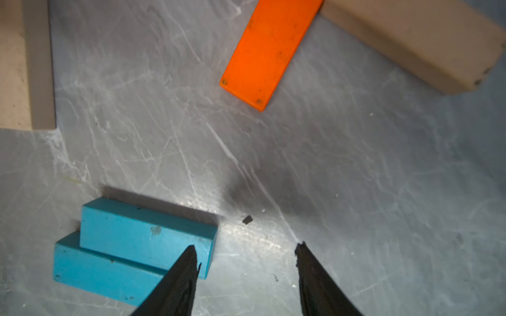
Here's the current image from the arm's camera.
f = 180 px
Could you tell me how long the teal-blue building block at pixel 141,235 is in the real world?
(A) 26.1 cm
(B) 5.3 cm
(C) 9.0 cm
(D) 15.3 cm
(C) 9.0 cm
Which is farther from the spot the photo was taken from, the orange block at pixel 282,19 or the teal-blue building block at pixel 141,235?
(A) the teal-blue building block
(B) the orange block
(A) the teal-blue building block
how far is it the teal-blue building block at pixel 141,235 to the orange block at pixel 282,19
(A) 20.9 cm
(B) 14.7 cm
(B) 14.7 cm
